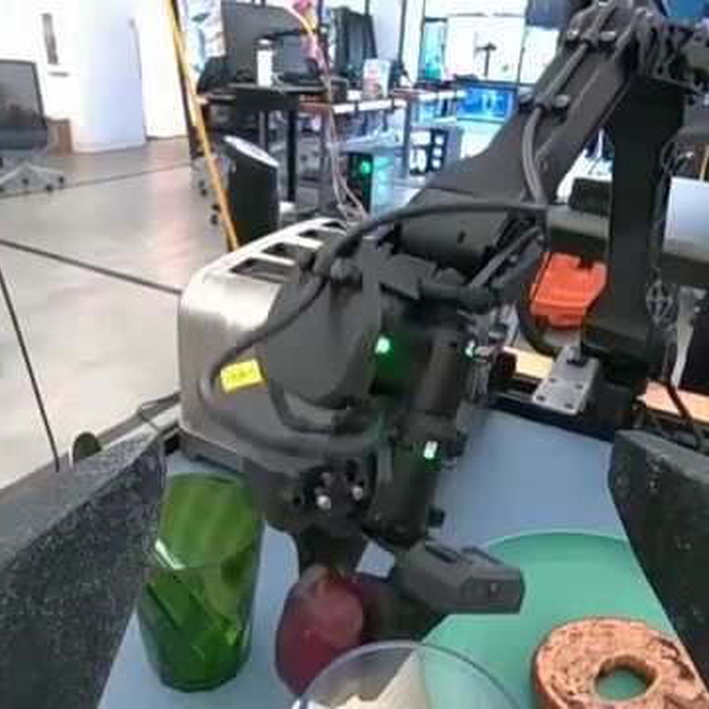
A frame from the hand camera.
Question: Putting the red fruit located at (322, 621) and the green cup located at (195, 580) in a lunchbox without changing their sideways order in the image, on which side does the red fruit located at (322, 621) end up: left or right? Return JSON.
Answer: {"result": "right"}

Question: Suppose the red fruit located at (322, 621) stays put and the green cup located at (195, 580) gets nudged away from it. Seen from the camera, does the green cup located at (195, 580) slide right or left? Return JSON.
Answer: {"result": "left"}

